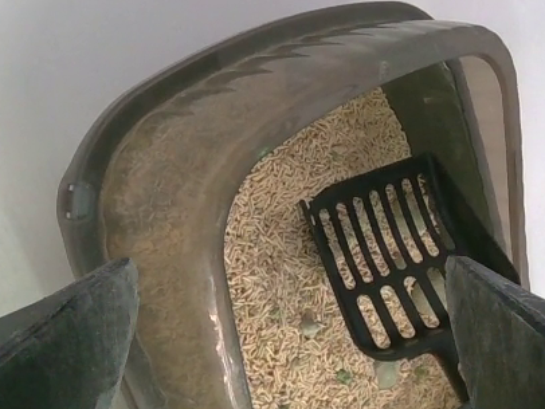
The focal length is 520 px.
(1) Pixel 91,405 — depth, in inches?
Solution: 4.7in.
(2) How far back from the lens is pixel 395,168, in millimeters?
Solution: 323mm.
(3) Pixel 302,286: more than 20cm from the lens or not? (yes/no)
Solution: Yes.
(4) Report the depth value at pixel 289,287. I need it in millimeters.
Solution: 305mm.
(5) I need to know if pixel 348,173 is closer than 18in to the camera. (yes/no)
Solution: Yes.
